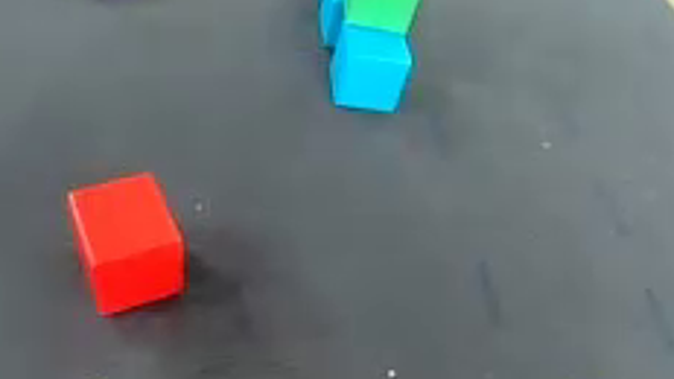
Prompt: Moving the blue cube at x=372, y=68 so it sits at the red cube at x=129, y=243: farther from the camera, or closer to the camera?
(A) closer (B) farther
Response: A

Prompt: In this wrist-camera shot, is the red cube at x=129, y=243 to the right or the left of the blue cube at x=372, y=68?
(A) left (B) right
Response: A

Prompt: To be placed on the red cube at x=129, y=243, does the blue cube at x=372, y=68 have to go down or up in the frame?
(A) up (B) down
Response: B

